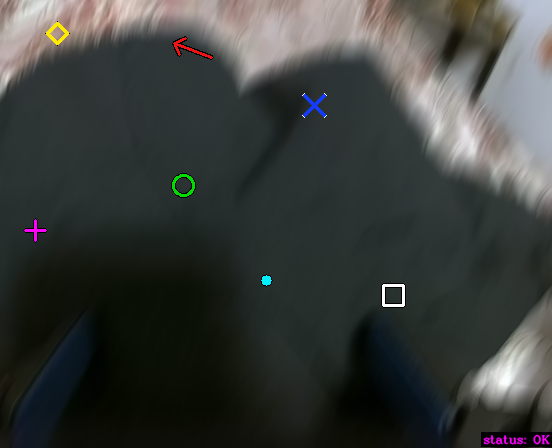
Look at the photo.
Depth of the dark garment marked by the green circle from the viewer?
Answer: Approx. 14.4 cm
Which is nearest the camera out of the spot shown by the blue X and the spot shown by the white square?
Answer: The spot shown by the white square
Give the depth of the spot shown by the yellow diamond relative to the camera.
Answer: Approx. 25.1 cm
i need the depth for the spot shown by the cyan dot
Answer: Approx. 13.0 cm
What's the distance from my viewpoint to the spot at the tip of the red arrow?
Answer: Approx. 18.8 cm
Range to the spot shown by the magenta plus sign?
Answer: Approx. 12.2 cm
